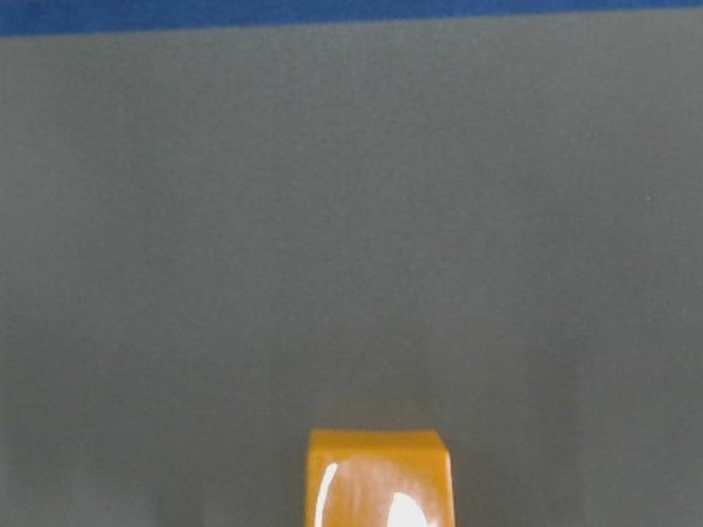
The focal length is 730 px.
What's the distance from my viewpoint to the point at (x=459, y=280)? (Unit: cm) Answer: ~18.0 centimeters
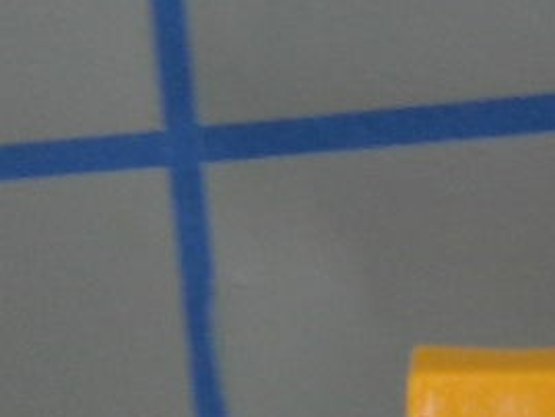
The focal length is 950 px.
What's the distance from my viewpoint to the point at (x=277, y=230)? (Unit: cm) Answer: ~26.1 centimeters
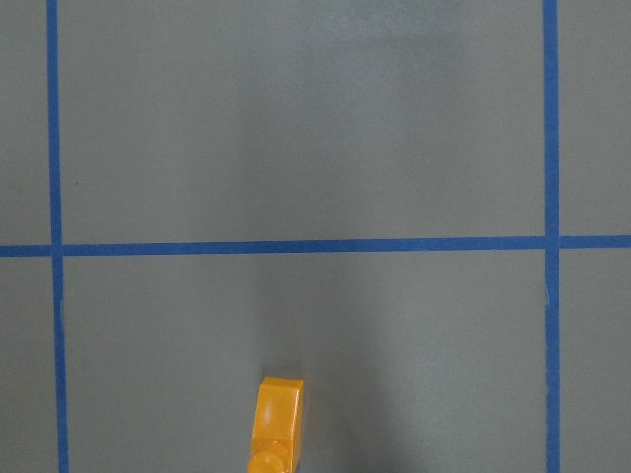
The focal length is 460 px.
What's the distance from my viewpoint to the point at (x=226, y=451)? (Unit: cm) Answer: ~37.5 centimeters
